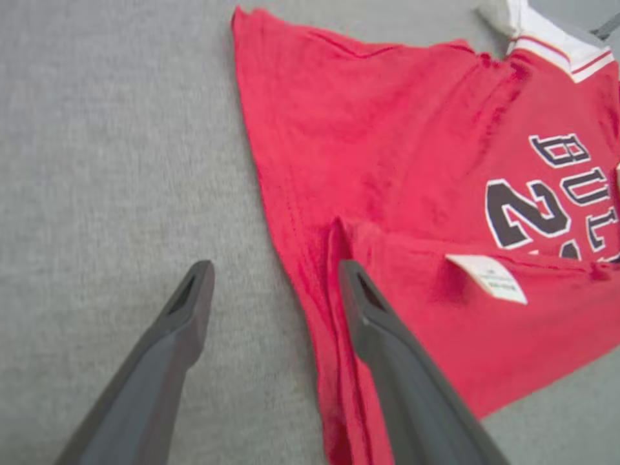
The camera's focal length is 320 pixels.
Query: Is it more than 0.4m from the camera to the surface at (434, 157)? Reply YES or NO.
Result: NO
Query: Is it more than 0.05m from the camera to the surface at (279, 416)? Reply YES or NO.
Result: YES
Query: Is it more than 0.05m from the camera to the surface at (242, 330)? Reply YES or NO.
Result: YES
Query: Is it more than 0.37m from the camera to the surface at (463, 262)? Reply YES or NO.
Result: NO
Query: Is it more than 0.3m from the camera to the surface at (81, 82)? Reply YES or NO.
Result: NO
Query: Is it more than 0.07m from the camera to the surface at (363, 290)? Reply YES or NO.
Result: YES
